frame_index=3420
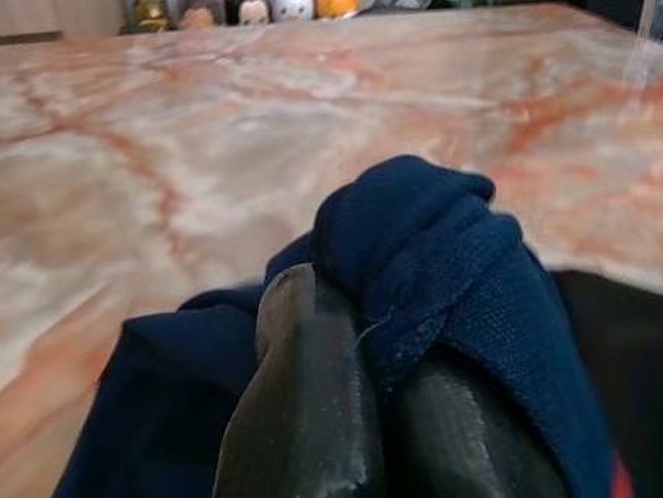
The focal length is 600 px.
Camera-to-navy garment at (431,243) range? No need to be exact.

8 cm

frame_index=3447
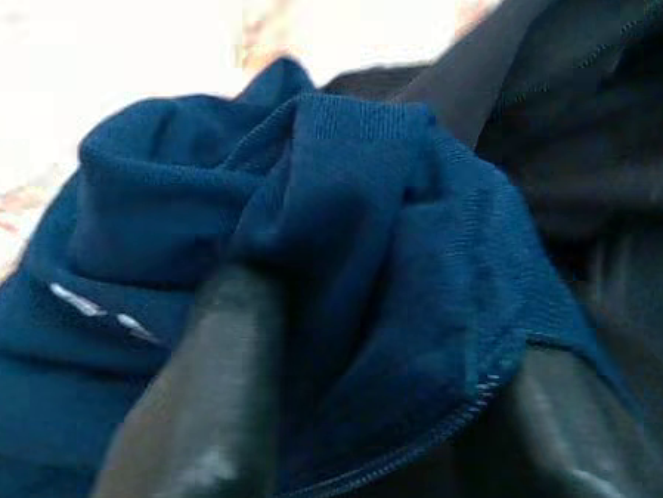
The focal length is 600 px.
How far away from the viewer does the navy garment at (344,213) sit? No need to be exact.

8 cm

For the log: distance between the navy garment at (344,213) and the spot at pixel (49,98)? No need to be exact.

34 cm

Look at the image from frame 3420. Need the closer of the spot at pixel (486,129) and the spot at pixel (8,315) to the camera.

the spot at pixel (8,315)

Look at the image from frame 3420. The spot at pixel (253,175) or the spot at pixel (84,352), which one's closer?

the spot at pixel (84,352)

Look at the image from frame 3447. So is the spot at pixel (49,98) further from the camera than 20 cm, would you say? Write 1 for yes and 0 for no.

1

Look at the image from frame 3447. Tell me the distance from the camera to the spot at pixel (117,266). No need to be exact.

10 cm

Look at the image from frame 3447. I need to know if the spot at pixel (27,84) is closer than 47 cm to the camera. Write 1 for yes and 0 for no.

1

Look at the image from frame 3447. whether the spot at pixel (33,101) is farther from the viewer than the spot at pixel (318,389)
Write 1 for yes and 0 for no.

1

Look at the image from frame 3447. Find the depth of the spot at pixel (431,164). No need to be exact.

8 cm

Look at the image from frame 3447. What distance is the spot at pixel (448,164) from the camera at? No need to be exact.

8 cm

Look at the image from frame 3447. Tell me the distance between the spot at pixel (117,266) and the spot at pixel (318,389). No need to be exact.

5 cm

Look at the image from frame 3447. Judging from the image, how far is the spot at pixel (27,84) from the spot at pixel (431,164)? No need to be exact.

37 cm

